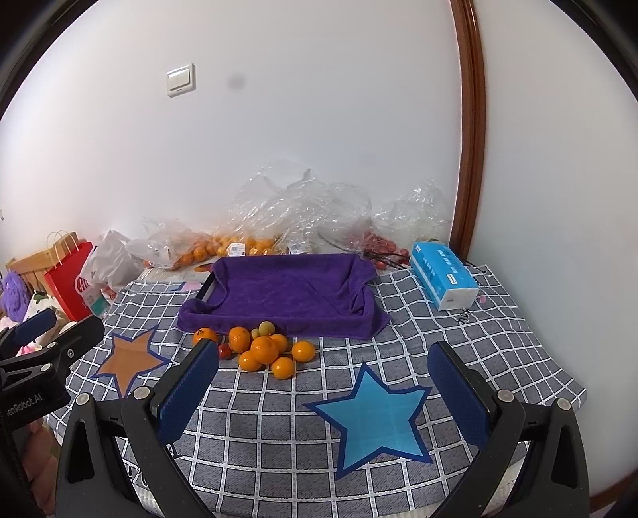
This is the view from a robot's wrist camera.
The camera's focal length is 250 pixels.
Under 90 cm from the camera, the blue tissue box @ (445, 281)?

Yes

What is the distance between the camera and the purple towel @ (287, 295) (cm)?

48.0 cm

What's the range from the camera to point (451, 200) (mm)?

654 mm

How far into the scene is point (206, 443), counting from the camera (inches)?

9.0 in

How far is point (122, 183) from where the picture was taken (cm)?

56.1 cm

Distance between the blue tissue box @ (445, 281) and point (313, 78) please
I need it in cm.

55.6 cm

